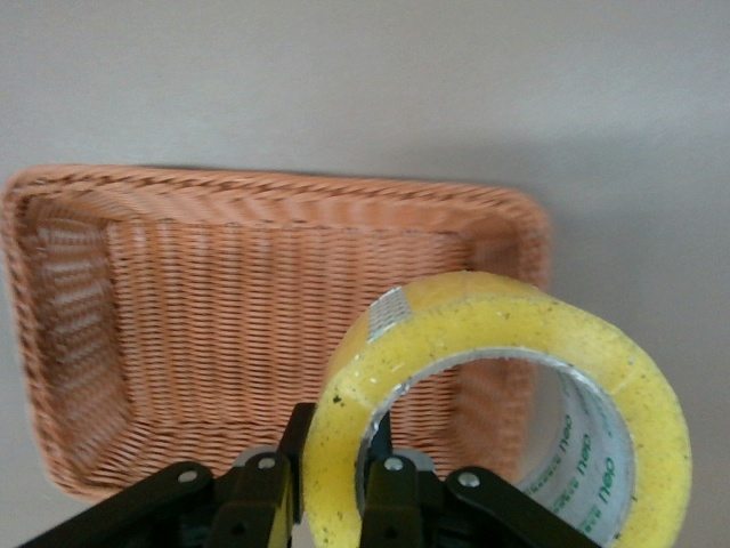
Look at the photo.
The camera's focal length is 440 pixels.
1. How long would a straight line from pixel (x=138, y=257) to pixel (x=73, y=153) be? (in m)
0.087 metres
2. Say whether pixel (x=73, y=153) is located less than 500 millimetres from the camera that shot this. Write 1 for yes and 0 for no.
1
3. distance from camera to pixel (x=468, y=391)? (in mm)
353 millimetres
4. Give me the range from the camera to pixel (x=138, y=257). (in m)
0.335 metres
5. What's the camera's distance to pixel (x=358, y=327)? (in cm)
15.1 centimetres
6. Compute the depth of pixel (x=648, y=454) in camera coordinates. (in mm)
124 millimetres
